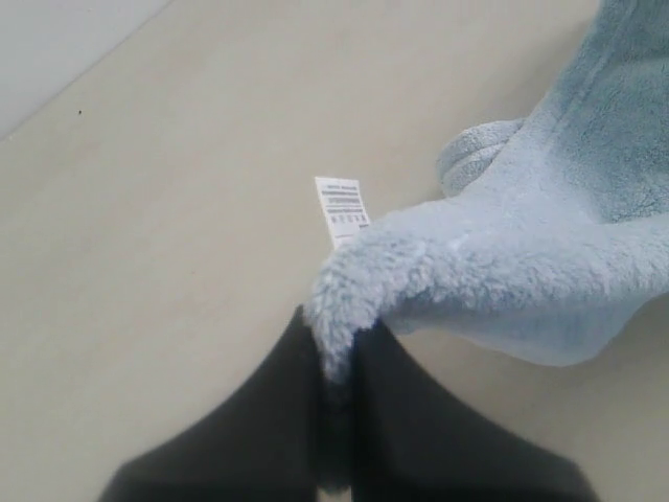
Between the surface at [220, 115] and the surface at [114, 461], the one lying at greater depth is the surface at [220, 115].
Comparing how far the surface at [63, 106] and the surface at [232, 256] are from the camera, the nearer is the surface at [232, 256].
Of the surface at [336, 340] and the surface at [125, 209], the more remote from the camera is the surface at [125, 209].
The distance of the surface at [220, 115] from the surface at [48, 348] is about 0.255 m.
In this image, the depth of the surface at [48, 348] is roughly 0.452 m.
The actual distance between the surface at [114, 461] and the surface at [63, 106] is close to 0.387 m.
